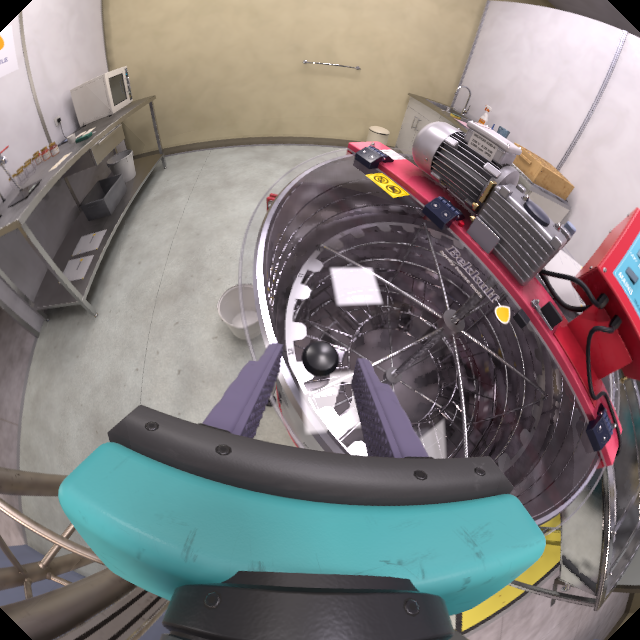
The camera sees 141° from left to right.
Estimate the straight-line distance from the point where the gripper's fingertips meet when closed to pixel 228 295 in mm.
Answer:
1178

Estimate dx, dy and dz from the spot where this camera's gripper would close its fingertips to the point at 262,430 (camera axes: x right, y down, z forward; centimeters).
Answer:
(-27.2, 48.9, 93.1)

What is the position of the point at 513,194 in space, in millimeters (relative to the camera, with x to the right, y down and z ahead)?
(283, -184, 273)

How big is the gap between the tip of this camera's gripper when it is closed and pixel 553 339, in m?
0.35

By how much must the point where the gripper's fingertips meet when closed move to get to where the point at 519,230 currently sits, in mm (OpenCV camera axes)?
(284, -162, 70)

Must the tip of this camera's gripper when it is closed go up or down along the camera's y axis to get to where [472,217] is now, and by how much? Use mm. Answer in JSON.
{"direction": "up", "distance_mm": 194}

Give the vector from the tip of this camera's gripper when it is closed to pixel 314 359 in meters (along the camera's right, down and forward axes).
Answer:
(-0.003, -0.005, -0.004)

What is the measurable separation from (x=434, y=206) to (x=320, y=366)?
0.33 meters

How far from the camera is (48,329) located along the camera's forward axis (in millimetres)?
1160

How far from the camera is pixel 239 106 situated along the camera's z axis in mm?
2111

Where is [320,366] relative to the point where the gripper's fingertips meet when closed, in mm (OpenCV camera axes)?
(2, 0, -6)

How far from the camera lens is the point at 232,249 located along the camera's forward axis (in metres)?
1.67

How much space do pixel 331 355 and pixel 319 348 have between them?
0.036ft

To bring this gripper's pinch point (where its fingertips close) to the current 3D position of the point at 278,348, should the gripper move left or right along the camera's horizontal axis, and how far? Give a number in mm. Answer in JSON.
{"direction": "left", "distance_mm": 29}

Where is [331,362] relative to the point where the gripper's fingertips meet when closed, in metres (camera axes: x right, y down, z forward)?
(0.011, -0.002, -0.003)

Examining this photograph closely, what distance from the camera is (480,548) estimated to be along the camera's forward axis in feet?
0.12

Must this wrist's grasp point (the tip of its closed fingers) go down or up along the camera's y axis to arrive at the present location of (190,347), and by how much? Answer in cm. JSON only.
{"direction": "down", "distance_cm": 11.4}

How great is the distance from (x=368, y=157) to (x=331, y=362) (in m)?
0.42

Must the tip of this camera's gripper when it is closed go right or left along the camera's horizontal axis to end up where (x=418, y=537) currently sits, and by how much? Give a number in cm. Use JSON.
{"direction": "right", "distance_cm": 2.4}

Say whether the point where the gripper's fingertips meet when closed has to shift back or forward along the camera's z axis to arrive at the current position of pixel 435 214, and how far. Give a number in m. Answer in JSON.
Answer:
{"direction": "forward", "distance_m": 0.152}
